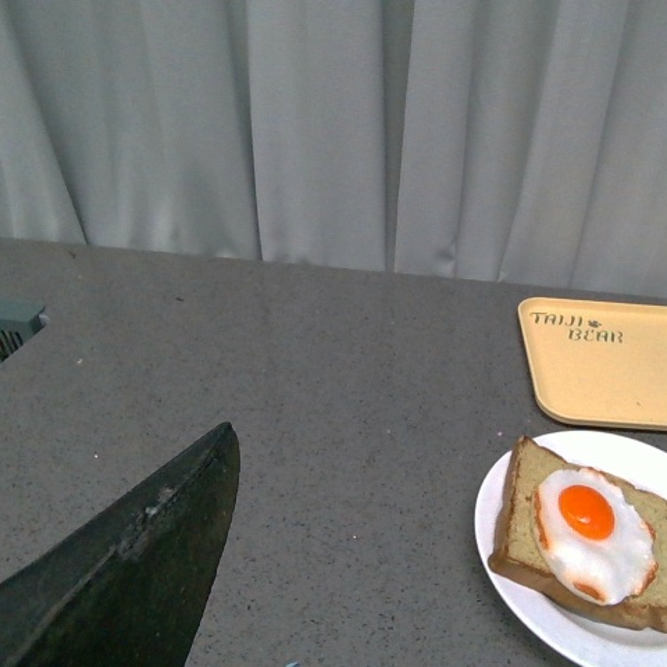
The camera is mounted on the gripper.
Input: side-to-side offset of the plate at (x=591, y=646) from fingertips
Options: left by 9.2cm | right by 9.2cm
Output: right by 9.2cm
Input: Could you estimate how far the plate at (x=591, y=646) is from the camera?
Options: 155.8cm | 32.2cm | 70.8cm | 14.6cm
Output: 32.2cm
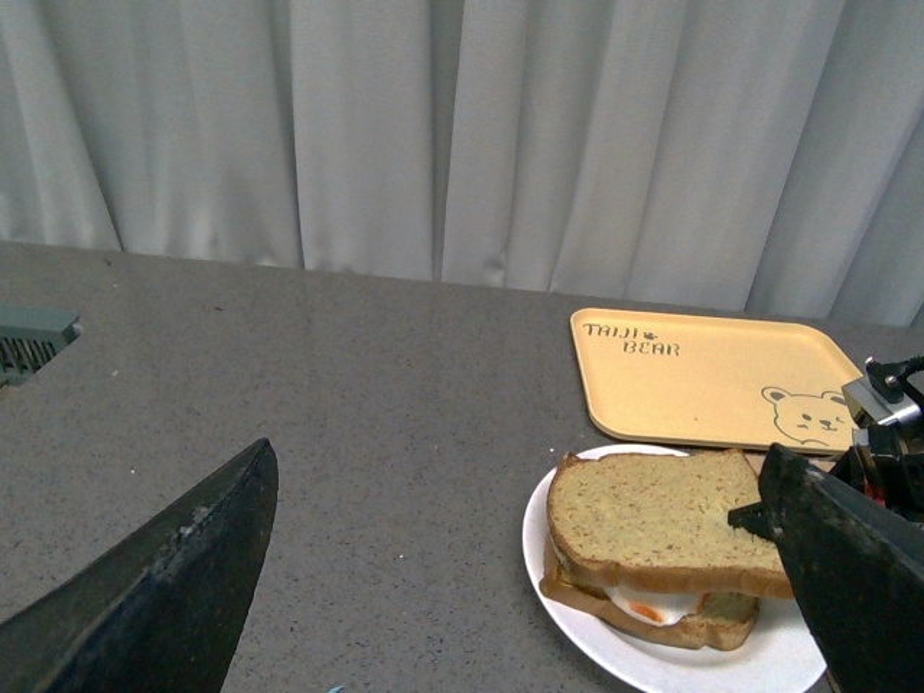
Input: side-to-side offset of the plate at (x=661, y=670) from fingertips
Options: right by 10.3cm | left by 10.3cm
Output: right by 10.3cm
Input: Could you estimate how far the plate at (x=661, y=670) is from the camera?
Options: 15.7cm | 3.7cm | 32.3cm | 7.6cm
Output: 32.3cm
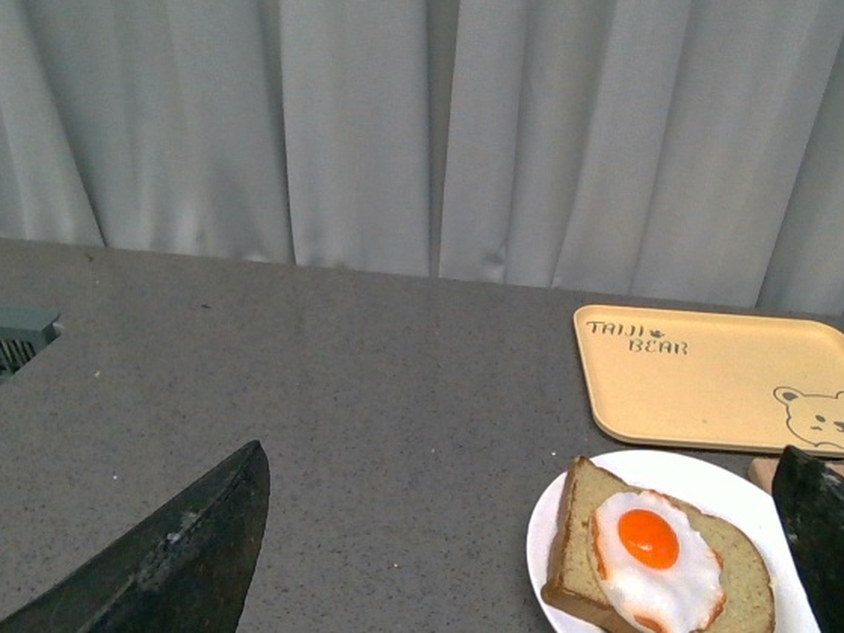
Input: side-to-side offset of the plate at (x=708, y=484) from fingertips
Options: right by 17.8cm | left by 17.8cm
Output: right by 17.8cm
Input: Could you estimate how far the plate at (x=708, y=484) is from the camera?
Options: 26.0cm | 45.5cm | 14.9cm
Output: 45.5cm
